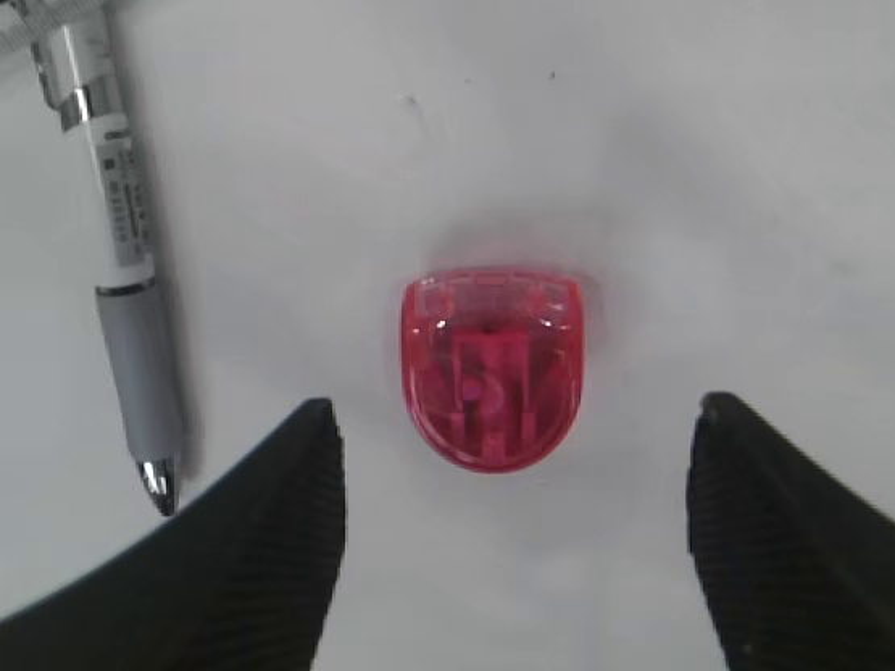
> How far apart sideways are the gripper tips and the sharpener, and in what direction? Answer in mm. Number only. Positive means left.
3
> Going 73mm along the direction the fingers point: short of the sharpener still? Reply YES or NO.
NO.
